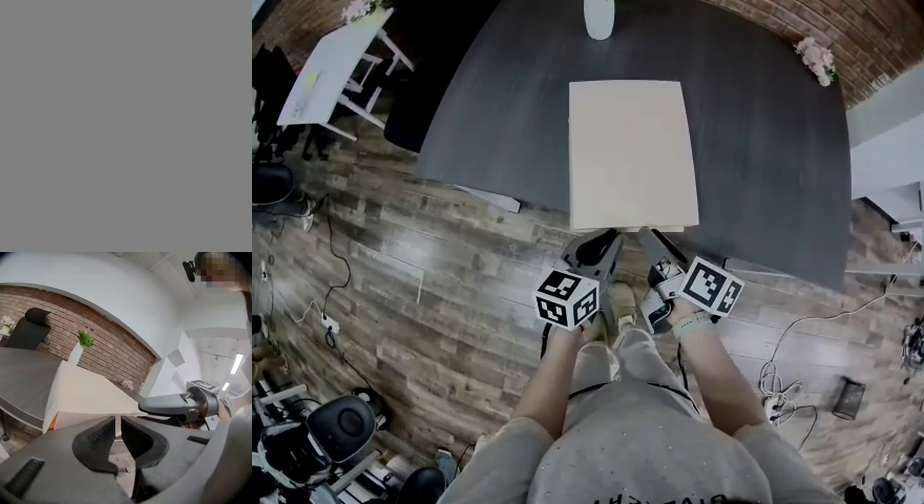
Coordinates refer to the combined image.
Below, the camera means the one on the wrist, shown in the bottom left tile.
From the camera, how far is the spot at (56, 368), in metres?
0.303
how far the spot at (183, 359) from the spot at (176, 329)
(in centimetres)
56.0
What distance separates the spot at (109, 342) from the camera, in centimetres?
86.5
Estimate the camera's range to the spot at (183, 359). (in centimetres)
115.4
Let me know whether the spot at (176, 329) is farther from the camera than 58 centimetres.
Yes
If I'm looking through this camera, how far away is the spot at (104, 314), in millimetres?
714
